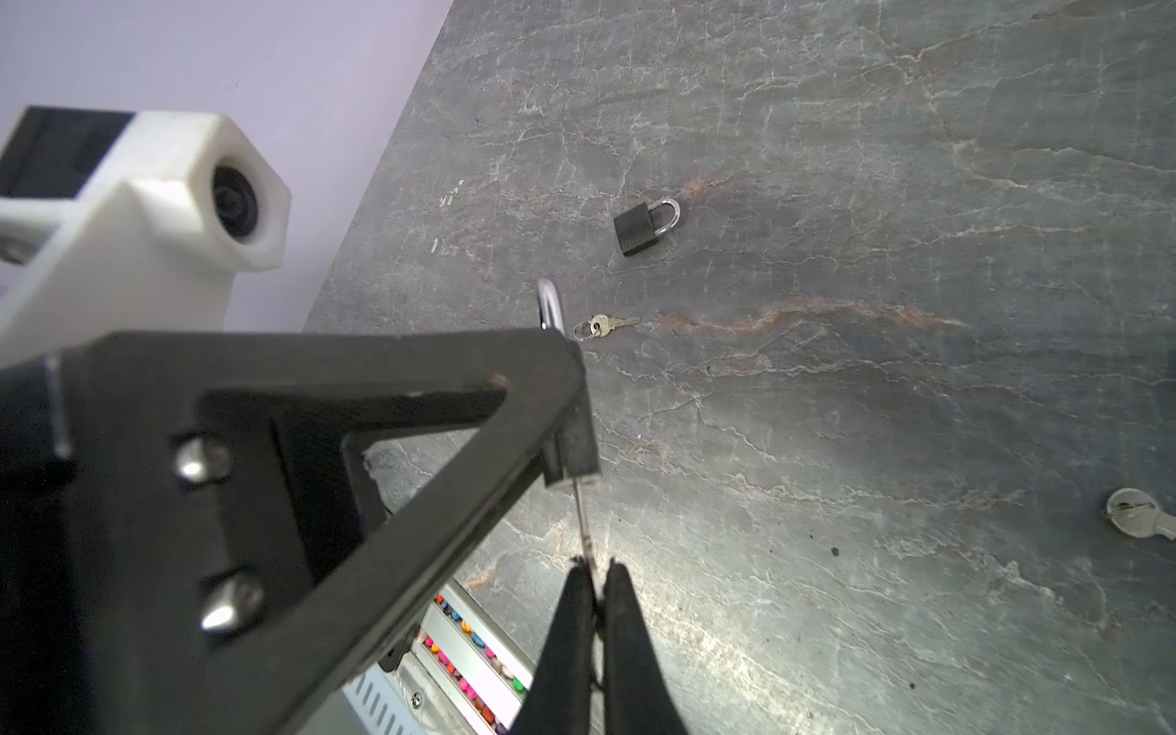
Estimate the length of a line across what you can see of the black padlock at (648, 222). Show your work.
True size ≈ 5.3 cm
Edge pixels: (618, 238), (680, 207)
Size in pixels = √((680 − 618)² + (238 − 207)²) = 69 px
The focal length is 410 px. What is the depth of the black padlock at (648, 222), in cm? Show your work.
Depth = focal length × true size ÷ size in pixels = 410 × 5.3 ÷ 69 = 31.5 cm
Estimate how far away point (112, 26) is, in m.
0.358
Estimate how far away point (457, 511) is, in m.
0.073
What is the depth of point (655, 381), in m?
0.294
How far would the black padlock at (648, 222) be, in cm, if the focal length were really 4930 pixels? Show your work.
Depth = focal length × true size ÷ size in pixels = 4930 × 5.3 ÷ 69 = 378.7 cm
